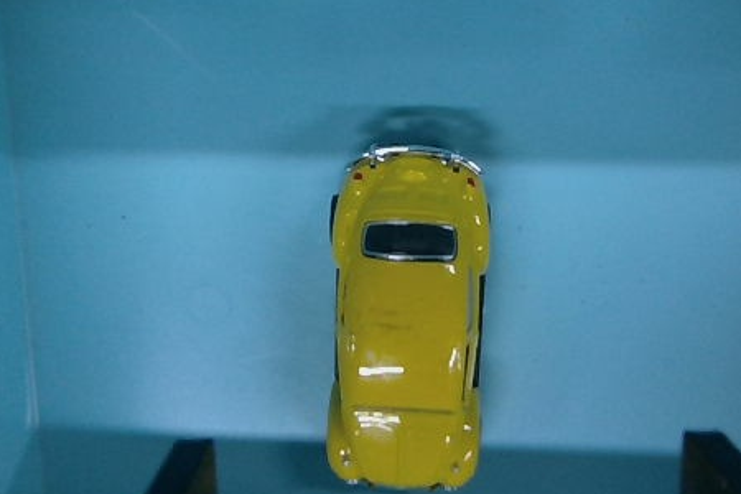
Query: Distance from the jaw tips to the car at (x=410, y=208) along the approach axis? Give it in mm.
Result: 54 millimeters
